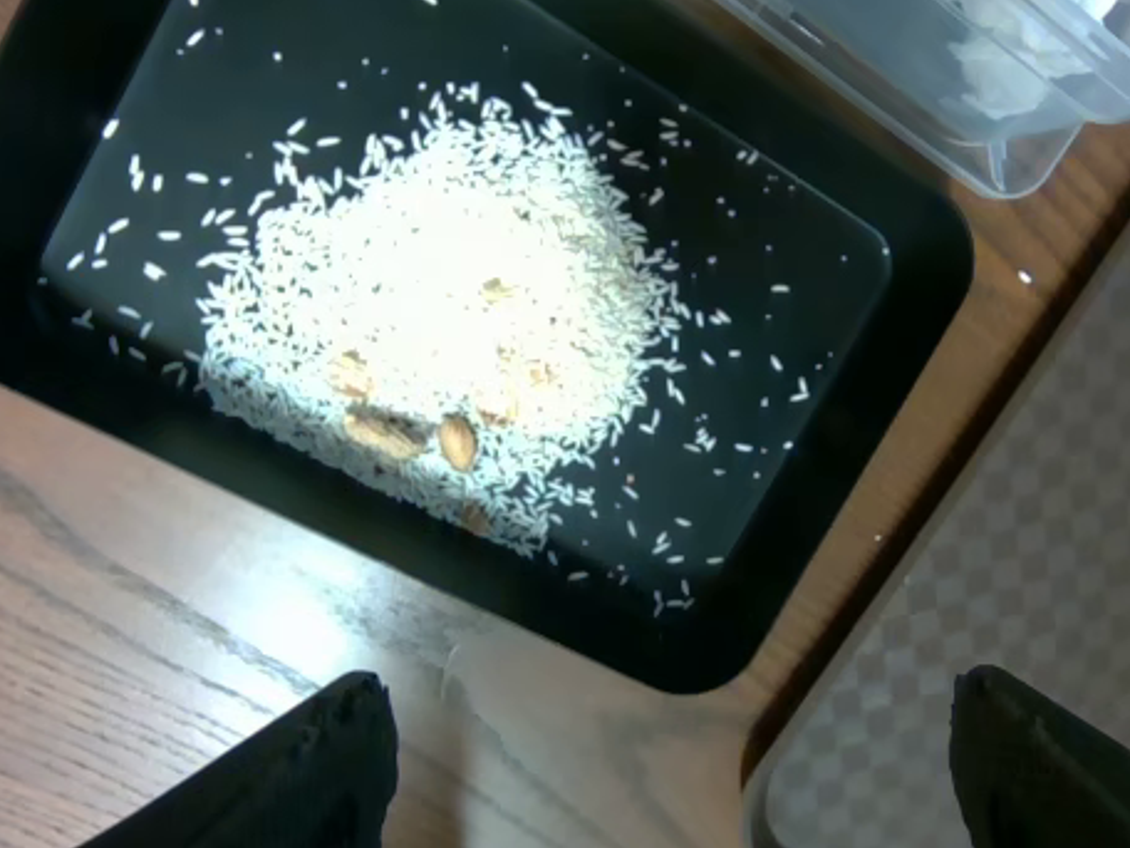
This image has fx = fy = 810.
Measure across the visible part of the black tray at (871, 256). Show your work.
Actual span ~ 27.1 cm
Edges: (6, 40), (873, 447)
Span in pixels = sqrt((873 - 6)**2 + (447 - 40)**2) = 958 px
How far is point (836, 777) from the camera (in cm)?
32.9
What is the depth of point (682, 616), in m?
0.305
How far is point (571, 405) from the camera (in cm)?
28.3
